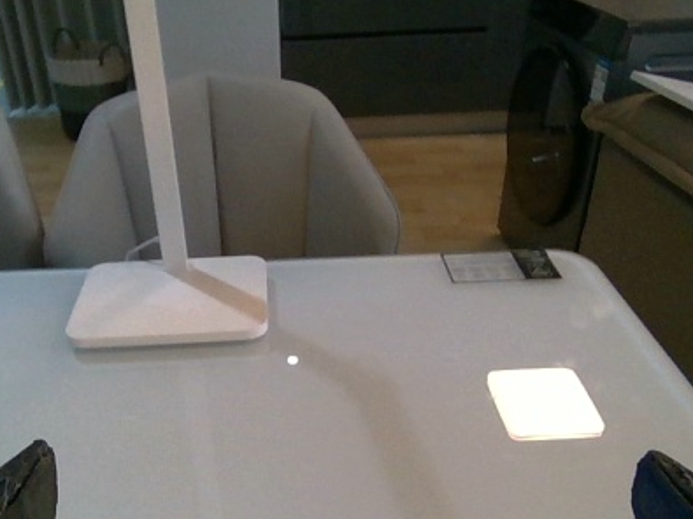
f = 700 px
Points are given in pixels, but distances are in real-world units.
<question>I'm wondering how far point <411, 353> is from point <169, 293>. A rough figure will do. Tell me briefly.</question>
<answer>About 283 mm apart.</answer>
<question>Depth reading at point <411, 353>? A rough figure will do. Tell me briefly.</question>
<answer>About 738 mm from the camera.</answer>
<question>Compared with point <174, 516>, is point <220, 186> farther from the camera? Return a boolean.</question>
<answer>True</answer>
